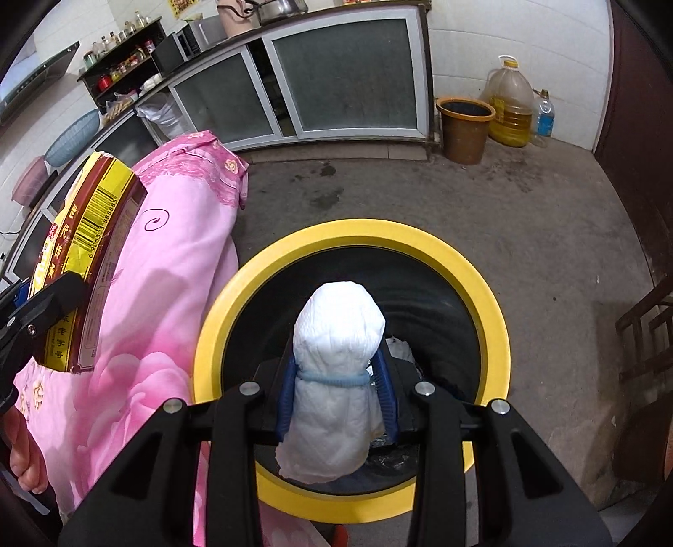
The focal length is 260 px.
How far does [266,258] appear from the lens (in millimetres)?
269

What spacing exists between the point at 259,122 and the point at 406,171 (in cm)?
79.3

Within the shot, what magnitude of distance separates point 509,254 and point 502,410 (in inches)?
33.59

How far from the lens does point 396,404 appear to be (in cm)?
7.4

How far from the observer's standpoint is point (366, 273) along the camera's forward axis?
28.8cm

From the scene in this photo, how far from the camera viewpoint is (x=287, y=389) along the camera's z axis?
0.278ft

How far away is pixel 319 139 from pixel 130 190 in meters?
1.164

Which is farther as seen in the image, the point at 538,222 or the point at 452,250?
the point at 538,222

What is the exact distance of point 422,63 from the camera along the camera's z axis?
0.664 metres

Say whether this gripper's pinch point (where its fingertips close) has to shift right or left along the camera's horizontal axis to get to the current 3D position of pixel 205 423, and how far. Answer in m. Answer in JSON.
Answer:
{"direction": "left", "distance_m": 0.044}

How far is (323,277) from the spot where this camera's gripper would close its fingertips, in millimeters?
169

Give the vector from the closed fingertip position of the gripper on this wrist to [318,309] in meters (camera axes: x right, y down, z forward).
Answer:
(-0.009, -0.022, -0.026)

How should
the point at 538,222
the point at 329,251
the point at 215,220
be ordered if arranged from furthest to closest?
the point at 538,222
the point at 215,220
the point at 329,251

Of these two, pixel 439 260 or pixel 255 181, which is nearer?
pixel 439 260

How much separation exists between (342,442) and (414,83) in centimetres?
107.4

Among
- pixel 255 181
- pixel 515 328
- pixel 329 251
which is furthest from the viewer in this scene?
pixel 255 181

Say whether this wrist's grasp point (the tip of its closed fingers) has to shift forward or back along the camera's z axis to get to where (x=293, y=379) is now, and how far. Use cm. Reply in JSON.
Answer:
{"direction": "back", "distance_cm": 3.4}

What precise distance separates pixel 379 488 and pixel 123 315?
29.1 centimetres

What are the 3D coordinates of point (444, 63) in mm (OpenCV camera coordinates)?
(597, -1172, 985)

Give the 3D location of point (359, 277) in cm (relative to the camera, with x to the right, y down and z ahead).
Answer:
(2.6, 0.5, 29.4)

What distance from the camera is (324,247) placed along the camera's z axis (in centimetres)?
27.1

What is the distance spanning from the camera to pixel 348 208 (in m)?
0.994

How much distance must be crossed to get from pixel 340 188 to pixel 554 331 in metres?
0.983

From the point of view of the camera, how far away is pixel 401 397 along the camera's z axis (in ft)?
0.250

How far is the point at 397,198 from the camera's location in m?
0.970

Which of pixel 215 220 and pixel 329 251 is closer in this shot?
pixel 329 251

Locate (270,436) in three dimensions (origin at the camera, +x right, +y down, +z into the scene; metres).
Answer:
(-0.020, 0.049, 0.065)
